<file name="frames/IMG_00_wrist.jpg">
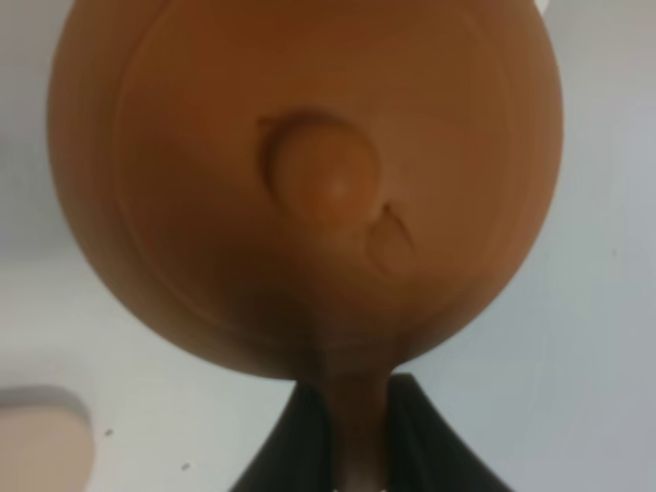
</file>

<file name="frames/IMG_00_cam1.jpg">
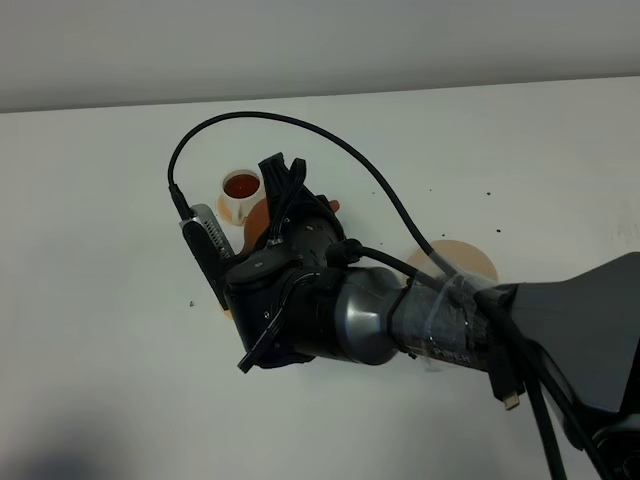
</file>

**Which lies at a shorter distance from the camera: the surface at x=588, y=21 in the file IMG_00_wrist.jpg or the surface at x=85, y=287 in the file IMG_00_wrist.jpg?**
the surface at x=85, y=287 in the file IMG_00_wrist.jpg

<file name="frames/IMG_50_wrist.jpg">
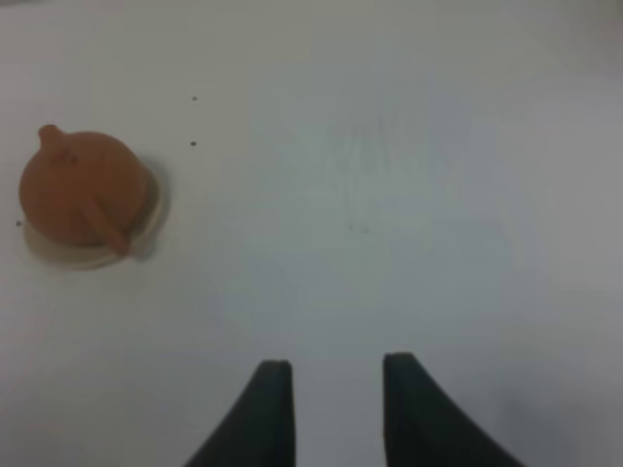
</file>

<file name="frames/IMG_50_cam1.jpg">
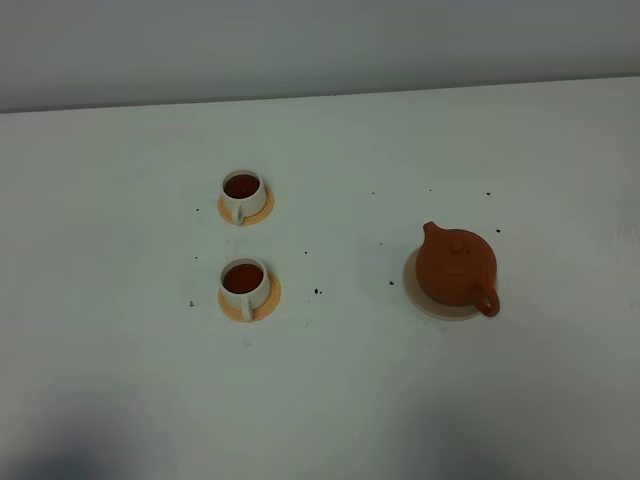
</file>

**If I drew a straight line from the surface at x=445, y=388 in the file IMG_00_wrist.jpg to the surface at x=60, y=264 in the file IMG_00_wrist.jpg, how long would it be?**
25.2 centimeters

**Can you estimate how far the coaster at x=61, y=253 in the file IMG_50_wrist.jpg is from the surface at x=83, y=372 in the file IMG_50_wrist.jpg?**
10.5 centimeters

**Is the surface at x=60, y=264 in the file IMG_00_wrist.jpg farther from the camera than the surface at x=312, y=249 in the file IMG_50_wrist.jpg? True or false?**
false

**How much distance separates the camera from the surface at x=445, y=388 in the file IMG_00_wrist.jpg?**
38.6 centimeters

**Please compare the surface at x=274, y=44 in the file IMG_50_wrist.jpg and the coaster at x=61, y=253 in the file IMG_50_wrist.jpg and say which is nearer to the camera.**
the coaster at x=61, y=253 in the file IMG_50_wrist.jpg

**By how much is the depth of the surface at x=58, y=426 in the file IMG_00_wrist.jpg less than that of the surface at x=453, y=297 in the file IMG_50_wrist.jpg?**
16.4 centimeters

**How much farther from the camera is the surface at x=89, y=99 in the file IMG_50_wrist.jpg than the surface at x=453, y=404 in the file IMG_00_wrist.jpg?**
16.2 centimeters

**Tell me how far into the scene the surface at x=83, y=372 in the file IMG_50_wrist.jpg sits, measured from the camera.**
39.8 centimeters

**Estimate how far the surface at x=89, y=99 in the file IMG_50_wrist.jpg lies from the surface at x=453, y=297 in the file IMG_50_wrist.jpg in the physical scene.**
37.9 centimeters

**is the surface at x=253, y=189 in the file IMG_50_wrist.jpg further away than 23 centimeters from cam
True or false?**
true

